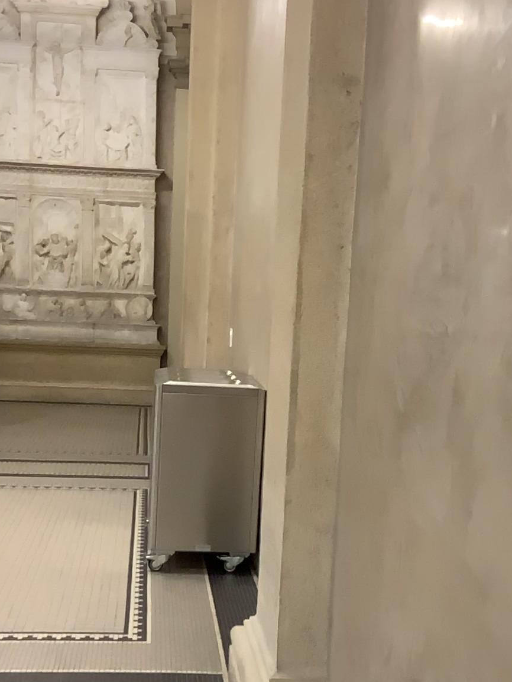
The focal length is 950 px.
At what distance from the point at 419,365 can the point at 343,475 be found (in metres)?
0.90

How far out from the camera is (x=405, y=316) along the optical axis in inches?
92.0

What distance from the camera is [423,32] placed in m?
2.28

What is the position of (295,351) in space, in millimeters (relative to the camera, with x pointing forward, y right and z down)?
(3004, 123, 35)

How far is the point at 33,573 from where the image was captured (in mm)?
4604

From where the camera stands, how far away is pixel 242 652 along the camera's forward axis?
3.34 m

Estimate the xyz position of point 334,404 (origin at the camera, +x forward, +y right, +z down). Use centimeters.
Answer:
(301, 25, 20)

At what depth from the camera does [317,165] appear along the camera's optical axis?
2944mm

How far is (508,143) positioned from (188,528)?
3520 mm

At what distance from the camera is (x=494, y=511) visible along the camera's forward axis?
170 cm

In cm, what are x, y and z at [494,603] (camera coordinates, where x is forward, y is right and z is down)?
(166, 43, 47)

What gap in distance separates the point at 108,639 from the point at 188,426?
1.28 m

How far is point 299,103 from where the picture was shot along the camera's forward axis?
2962 mm

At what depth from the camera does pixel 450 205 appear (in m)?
2.04

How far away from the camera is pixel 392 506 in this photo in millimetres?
2361
